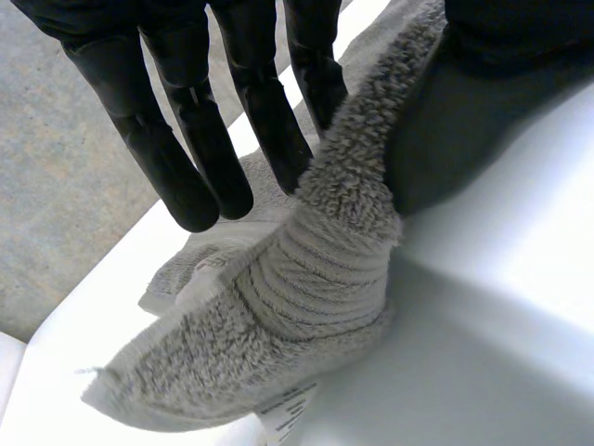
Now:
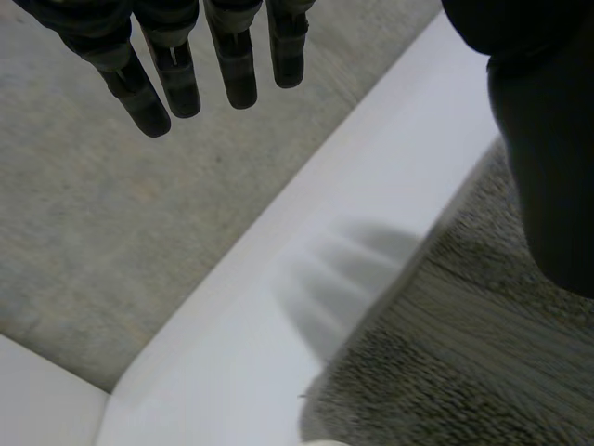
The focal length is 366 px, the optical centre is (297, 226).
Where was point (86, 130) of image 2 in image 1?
[3, 114]
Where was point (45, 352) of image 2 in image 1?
out of view
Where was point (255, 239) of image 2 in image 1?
[158, 212]
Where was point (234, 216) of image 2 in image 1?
[141, 194]
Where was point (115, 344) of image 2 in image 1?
[31, 301]
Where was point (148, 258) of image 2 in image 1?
[62, 227]
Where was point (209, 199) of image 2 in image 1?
[119, 179]
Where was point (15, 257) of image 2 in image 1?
out of view
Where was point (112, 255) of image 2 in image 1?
[29, 224]
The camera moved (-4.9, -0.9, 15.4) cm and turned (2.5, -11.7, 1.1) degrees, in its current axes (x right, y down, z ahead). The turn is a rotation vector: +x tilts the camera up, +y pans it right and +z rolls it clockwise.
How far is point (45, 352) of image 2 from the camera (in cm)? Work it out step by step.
In image 1: out of view, so can't triangulate
Depth ≈ 49.5 cm
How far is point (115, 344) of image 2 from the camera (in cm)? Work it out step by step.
In image 1: (31, 301)
Lens distortion: small
Corrected for the turn = (31, 301) rotated by (-2.5, 11.7, -1.1) degrees = (131, 312)
Parallax in y = 312 − 344 = -32 px
Pixels from centre = 312 − 226 = 86 px
Depth = (focal length × move down − pixels from centre × move ahead) ÷ parallax = (366 × (-0.9) − 86 × 15.4) ÷ (-32) = (-329.4 − 1324.4) ÷ (-32) = -1653.8 ÷ (-32) = 51.7 cm
